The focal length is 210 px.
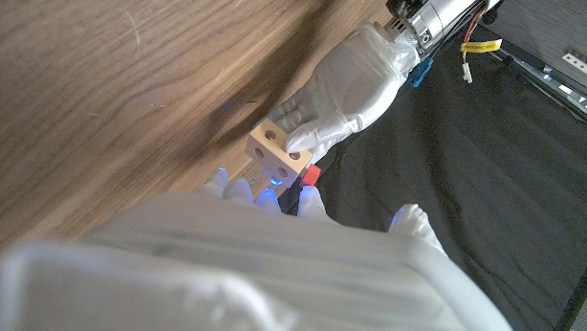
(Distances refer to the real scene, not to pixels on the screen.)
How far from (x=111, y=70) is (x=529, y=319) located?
1027 millimetres

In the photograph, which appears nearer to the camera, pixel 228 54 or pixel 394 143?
pixel 228 54

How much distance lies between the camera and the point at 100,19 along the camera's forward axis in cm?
12.7

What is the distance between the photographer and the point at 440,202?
0.698 m

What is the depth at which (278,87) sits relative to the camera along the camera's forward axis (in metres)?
0.306

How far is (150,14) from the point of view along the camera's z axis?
0.471 feet

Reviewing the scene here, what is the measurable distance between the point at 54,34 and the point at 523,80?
4.199 ft

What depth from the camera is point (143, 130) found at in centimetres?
19.1

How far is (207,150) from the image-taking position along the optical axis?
10.83 inches

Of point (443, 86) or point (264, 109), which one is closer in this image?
point (264, 109)

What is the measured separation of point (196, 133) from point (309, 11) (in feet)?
0.612

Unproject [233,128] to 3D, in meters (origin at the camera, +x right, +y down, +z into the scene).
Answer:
(-0.080, -0.045, 0.287)

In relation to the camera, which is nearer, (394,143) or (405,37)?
(405,37)

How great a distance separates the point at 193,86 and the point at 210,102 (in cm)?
2.9

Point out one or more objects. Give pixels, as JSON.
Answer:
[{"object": "block", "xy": [275, 150]}, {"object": "screw", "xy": [310, 175]}]

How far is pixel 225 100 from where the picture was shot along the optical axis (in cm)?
24.3

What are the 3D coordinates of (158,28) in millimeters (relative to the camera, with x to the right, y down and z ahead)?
(-94, -88, 152)

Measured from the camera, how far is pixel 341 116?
0.222m
